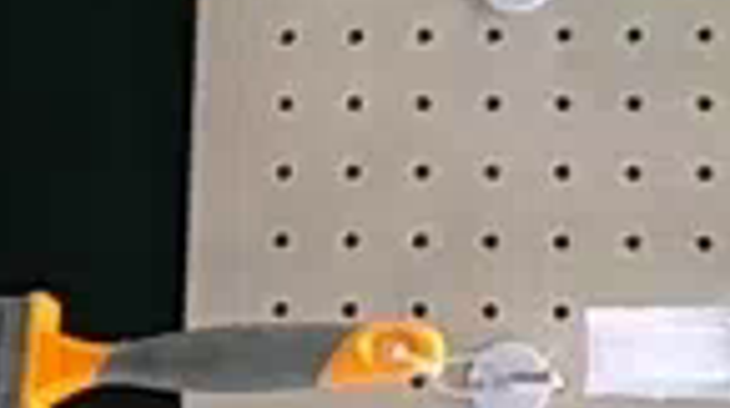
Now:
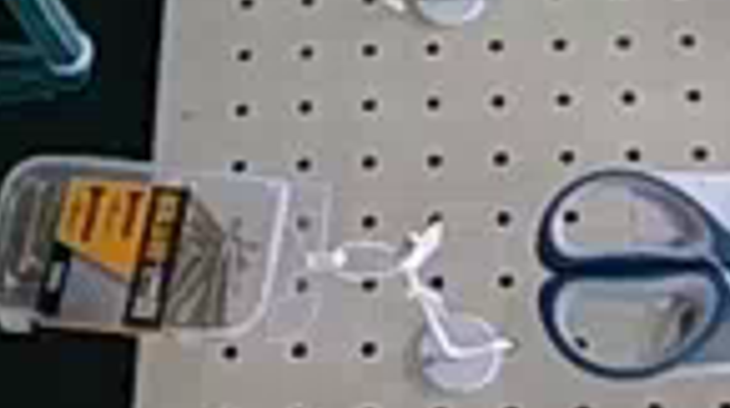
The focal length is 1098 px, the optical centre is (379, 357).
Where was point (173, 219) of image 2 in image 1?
out of view
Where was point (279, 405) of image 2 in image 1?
[339, 19]
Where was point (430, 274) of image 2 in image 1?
out of view
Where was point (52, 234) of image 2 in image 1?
out of view
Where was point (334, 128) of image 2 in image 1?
out of view
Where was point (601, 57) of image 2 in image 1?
out of view
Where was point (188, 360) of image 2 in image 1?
out of view
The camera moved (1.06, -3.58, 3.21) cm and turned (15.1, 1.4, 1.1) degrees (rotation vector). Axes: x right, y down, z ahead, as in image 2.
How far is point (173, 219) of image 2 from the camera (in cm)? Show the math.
In image 1: out of view, so can't triangulate
Depth ≈ 38.3 cm
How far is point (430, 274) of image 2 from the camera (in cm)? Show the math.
In image 1: out of view, so can't triangulate
Depth ≈ 47.1 cm
